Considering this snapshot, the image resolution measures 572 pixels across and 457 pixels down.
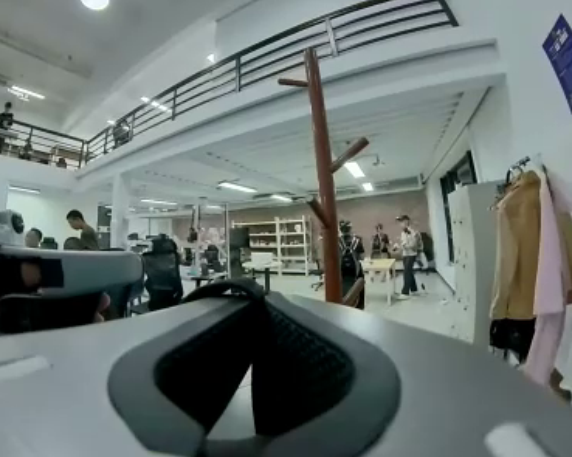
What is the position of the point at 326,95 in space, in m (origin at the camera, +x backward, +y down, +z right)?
(-1.935, -1.222, 0.395)

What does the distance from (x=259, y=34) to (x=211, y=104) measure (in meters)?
1.35

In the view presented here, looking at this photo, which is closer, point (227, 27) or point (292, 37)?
point (292, 37)

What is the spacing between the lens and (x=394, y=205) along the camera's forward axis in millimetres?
6070

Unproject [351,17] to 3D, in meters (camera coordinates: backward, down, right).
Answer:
(-1.950, -2.328, 0.798)

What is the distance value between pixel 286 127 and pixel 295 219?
3.64 metres

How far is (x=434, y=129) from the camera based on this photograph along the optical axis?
10.025 feet

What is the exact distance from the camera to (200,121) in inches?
100.04

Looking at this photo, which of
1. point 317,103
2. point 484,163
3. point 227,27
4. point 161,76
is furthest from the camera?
point 161,76

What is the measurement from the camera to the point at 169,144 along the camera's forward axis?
2.91m

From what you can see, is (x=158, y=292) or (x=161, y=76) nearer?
(x=158, y=292)

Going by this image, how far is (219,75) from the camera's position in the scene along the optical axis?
2.75 m

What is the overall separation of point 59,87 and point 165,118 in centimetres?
528.8

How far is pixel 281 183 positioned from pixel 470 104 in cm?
396.7

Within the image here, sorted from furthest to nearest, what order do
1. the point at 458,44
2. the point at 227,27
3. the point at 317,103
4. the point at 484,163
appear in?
1. the point at 227,27
2. the point at 484,163
3. the point at 458,44
4. the point at 317,103

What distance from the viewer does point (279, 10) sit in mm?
2426

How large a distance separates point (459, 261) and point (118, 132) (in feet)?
21.09

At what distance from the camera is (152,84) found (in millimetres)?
4515

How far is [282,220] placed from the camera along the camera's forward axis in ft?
19.35

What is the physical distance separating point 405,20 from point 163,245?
362.1cm

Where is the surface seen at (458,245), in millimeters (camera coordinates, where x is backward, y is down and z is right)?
(-2429, 264, 1968)

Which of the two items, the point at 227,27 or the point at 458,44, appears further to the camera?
the point at 227,27

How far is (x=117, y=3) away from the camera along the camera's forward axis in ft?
8.36
